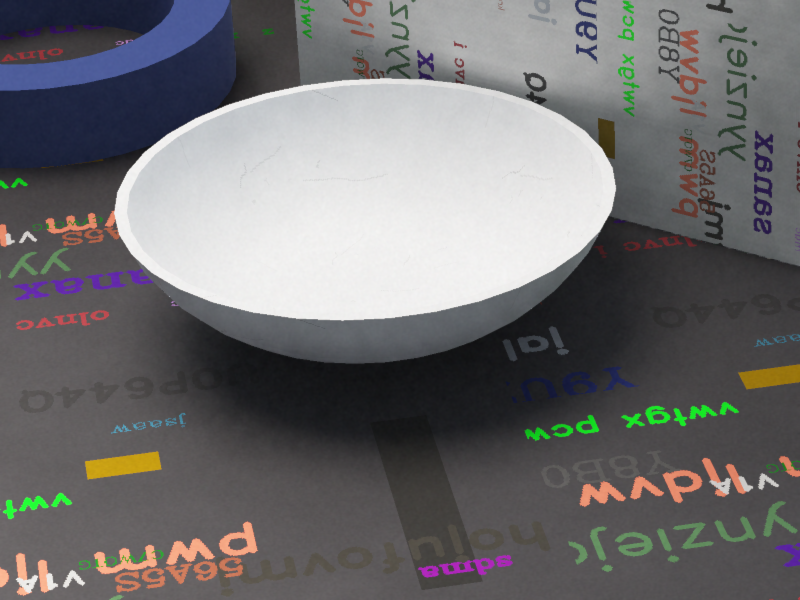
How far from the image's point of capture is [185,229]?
0.741m

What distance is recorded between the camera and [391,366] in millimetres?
708

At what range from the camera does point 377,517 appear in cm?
65.4

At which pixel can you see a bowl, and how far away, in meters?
[366, 216], 0.763 meters

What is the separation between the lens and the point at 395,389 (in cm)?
69.9

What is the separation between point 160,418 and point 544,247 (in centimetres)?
10.9

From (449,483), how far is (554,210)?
0.103m

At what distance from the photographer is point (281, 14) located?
88.5 cm

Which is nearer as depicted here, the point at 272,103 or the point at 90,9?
the point at 272,103

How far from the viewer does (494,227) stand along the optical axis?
2.462ft

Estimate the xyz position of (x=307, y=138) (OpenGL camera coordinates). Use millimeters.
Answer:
(-24, 43, -769)

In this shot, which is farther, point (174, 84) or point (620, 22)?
point (174, 84)

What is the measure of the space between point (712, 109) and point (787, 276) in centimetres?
4.6

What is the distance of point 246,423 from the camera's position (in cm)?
69.0

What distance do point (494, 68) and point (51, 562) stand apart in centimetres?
19.7

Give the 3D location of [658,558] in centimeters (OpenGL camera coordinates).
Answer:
(5.6, -5.6, -63.5)

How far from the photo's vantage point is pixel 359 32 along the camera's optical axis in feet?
2.573

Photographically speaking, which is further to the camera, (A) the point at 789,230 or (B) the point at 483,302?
(A) the point at 789,230
